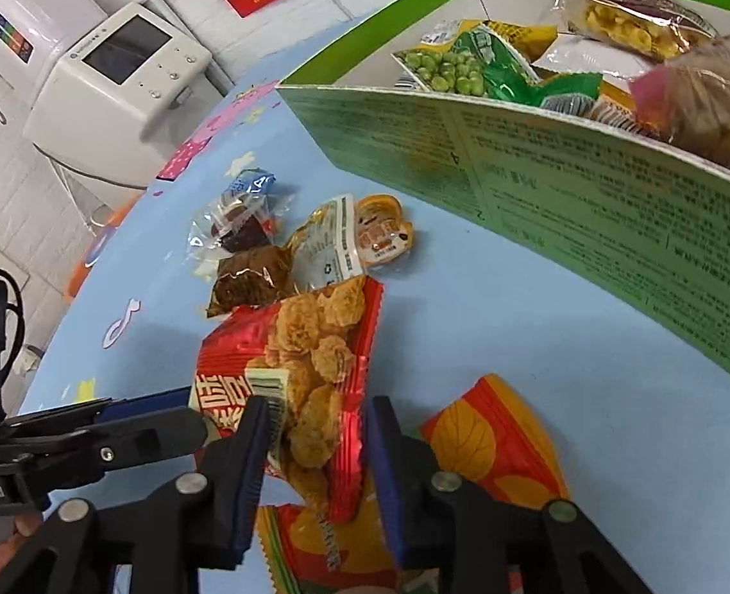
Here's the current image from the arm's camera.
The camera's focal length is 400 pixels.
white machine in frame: yes
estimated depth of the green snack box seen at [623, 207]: 3.5 inches
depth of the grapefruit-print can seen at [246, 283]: grapefruit-print can not visible
